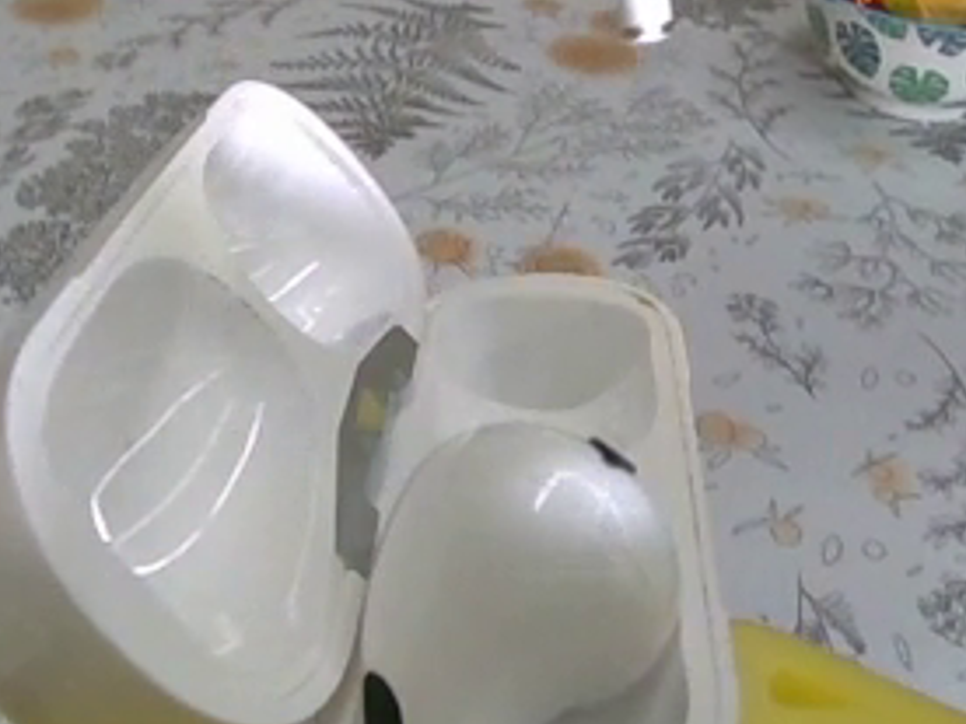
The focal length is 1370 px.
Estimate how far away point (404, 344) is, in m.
0.092
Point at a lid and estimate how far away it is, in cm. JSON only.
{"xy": [141, 592], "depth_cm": 5.6}
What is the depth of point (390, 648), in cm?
6.4
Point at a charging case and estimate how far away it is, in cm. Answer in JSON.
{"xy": [166, 466], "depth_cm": 6.5}
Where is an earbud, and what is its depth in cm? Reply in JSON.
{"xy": [523, 582], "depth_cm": 6.1}
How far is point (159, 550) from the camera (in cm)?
6.1
